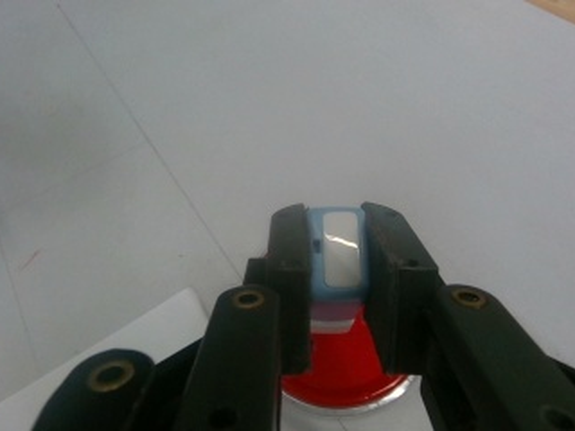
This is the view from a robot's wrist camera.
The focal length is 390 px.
how far away is the red dish located at (x=351, y=372) from the point at (x=392, y=351)
Options: 118mm | 76mm | 183mm
76mm

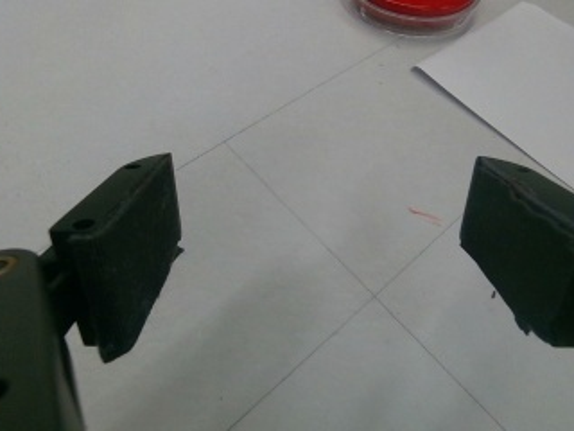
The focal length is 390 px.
how far away is the point at (x=409, y=347) from the paper located at (x=562, y=97)
Options: 46mm | 84mm | 288mm | 156mm
156mm

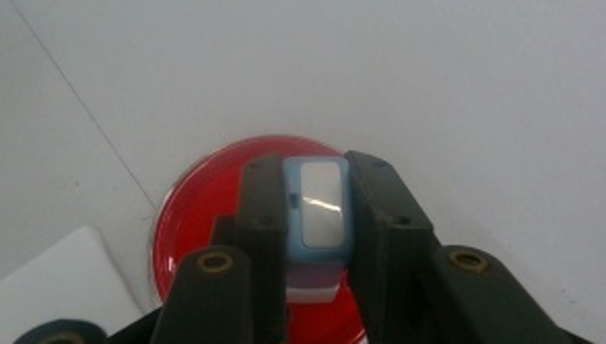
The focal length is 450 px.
how far away is the small blue stamp located at (x=316, y=215) from the red dish located at (x=198, y=219)
Options: 63mm | 113mm
63mm

